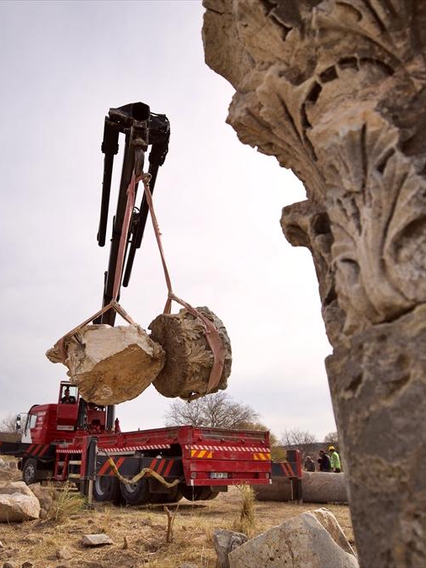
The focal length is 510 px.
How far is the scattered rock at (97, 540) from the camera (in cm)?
497.7
